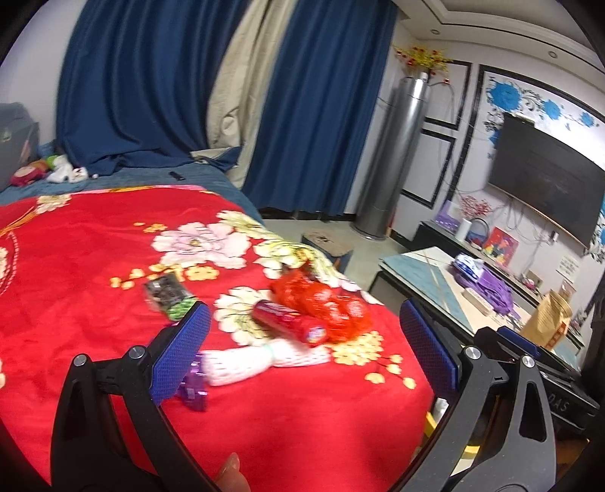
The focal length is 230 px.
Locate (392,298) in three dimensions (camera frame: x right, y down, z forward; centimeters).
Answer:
(36.1, 23.1, 86.8)

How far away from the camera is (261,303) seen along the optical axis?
0.892ft

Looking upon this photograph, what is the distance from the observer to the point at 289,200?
6.895 feet

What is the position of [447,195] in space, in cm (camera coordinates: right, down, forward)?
(149.3, -46.6, 203.3)

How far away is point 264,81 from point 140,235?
5.179 ft

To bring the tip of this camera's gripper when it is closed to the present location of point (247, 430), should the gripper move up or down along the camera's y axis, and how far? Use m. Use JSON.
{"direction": "down", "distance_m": 0.118}

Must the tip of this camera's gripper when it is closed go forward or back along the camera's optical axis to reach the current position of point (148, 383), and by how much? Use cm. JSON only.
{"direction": "back", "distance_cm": 7.8}

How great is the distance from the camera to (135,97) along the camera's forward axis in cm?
98.6

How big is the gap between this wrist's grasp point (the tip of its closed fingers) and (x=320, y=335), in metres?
0.108

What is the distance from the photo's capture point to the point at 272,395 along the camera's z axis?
0.586ft

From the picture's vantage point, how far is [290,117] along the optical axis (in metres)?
1.693

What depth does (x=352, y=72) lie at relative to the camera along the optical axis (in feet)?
5.564

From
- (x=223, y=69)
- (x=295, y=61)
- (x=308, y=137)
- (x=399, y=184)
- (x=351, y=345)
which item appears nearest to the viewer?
(x=351, y=345)

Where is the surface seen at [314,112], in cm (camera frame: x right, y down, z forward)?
(10.6, -108.9, 177.0)

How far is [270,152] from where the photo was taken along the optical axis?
174.0cm

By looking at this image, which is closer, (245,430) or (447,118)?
(245,430)

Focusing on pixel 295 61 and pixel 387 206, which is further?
pixel 387 206

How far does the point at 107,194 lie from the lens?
0.409 m

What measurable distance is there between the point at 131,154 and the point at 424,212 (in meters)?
2.648

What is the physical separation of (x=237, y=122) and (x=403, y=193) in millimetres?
1915

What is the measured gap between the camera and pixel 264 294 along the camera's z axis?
12.68 inches

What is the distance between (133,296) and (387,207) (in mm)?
2414

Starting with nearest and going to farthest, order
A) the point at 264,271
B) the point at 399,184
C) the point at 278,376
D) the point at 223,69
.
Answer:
1. the point at 278,376
2. the point at 264,271
3. the point at 223,69
4. the point at 399,184

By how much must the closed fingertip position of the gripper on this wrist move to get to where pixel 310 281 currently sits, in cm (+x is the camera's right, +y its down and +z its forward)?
(1.2, 2.1, 19.1)

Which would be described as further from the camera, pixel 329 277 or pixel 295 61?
pixel 295 61

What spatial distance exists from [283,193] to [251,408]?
1.965 metres

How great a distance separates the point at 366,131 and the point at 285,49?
44.40 inches
